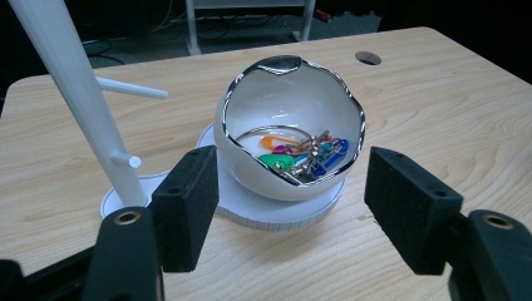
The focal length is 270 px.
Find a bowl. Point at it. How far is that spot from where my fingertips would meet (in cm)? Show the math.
Where the fingertips would meet: pixel (289, 168), depth ~ 11.4 cm
Bowl: pixel (290, 112), depth ~ 29.8 cm
Ahead = object depth - fingertip depth = 29.8 - 11.4 = 18.4 cm
Right of the fingertips ~ 1.7 cm
Down from the fingertips ~ -5.0 cm
Distance = sqrt(ahead**2 + right**2 + down**2) = sqrt(18.4**2 + 1.7**2 + (-5.0)**2) = 19.1 cm
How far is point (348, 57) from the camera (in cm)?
49.6
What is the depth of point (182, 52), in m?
1.634
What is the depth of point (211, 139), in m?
0.309
